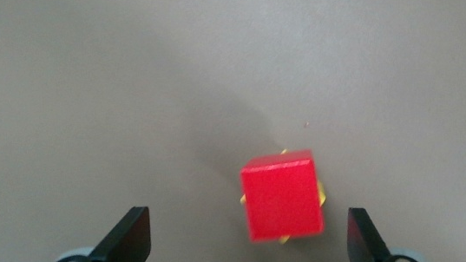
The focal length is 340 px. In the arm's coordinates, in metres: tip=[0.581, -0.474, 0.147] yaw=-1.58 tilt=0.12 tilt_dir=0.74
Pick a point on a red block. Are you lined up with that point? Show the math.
Red block: pixel (282, 195)
Going straight down, the gripper lands at: (262, 182)
Error right in the picture ≈ 0.012 m
Error up in the picture ≈ -0.009 m
Picture right, in the arm's axes = (cos(yaw), sin(yaw)) = (cos(-1.58), sin(-1.58)) = (-0.009, -1.000)
Picture up, in the arm's axes = (-sin(yaw), cos(yaw)) = (1.000, -0.009)
Move = error right × picture right + error up × picture up = 0.012 × (-0.009, -1.000) + (-0.009) × (1.000, -0.009) = (-0.009, -0.012) m
Goal = tip + move = (0.581, -0.474) + (-0.009, -0.012) = (0.572, -0.486) m
Distance to move = √((-0.009)² + (-0.012)²) = 0.015 m
Lined up (within 0.02 m)? 0.015 < 0.02, so yes
